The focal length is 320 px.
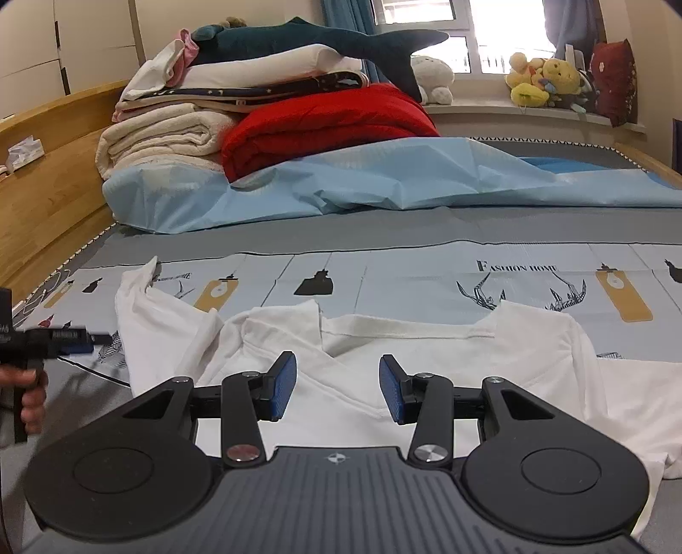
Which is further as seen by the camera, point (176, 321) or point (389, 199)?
point (389, 199)

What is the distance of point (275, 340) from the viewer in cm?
34.6

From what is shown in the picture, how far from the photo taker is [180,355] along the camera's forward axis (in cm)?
38.8

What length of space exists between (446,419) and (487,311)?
32.2 cm

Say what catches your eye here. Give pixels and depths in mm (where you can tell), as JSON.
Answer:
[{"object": "red quilt", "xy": [328, 123], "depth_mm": 667}, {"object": "plush shark", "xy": [316, 38], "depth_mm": 739}, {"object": "light blue sheet", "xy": [383, 179], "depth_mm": 657}, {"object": "wooden bed rail", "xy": [47, 200]}, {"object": "white T-shirt", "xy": [412, 349], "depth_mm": 331}, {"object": "patterned bedsheet", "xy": [426, 273], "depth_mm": 440}]

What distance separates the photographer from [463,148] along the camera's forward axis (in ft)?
1.929

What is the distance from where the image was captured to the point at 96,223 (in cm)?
97.4

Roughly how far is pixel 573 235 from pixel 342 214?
0.466 m

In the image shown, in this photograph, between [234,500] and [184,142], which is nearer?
[234,500]

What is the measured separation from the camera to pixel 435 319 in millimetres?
361

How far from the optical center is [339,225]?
62.9cm

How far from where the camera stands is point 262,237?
2.152 feet

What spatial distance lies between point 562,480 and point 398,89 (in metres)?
0.967

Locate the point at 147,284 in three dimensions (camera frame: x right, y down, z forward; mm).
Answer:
(-399, -3, 584)

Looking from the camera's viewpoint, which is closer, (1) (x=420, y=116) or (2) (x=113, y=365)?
(2) (x=113, y=365)

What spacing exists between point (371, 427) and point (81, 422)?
1.270 ft

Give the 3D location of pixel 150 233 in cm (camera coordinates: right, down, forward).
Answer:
(-58.5, -16.1, 86.4)

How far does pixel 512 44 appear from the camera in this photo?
52.69 inches
